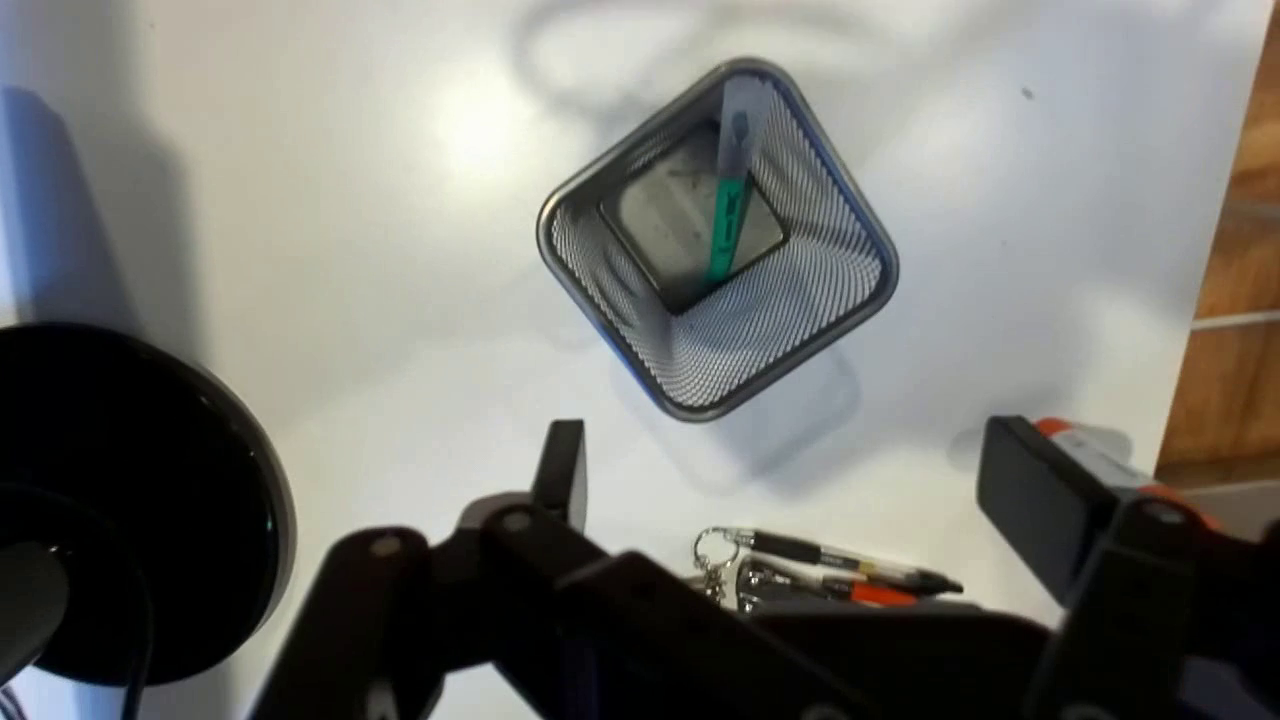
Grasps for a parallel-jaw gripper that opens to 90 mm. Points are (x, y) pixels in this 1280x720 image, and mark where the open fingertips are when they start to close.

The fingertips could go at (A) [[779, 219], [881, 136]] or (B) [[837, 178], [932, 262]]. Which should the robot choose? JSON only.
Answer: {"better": "A", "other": "finger_hits_object"}

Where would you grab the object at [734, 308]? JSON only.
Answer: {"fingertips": [[559, 347], [661, 272]]}

